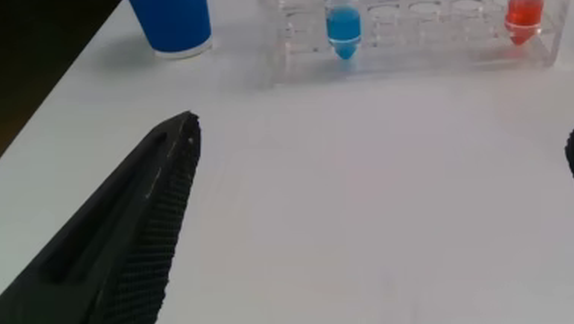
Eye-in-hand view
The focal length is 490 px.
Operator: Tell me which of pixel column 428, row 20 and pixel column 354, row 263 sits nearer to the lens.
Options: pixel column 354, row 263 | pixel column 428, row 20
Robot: pixel column 354, row 263
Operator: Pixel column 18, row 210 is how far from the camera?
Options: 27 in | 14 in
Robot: 14 in
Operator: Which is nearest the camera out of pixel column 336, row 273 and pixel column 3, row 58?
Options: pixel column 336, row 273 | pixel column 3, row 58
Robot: pixel column 336, row 273
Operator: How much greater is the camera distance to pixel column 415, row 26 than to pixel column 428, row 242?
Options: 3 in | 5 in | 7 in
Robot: 5 in
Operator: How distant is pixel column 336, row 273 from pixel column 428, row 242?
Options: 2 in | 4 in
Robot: 2 in
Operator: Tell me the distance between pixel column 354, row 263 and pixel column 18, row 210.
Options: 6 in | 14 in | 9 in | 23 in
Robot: 9 in
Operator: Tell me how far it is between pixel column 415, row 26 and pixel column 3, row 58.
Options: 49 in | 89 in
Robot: 89 in
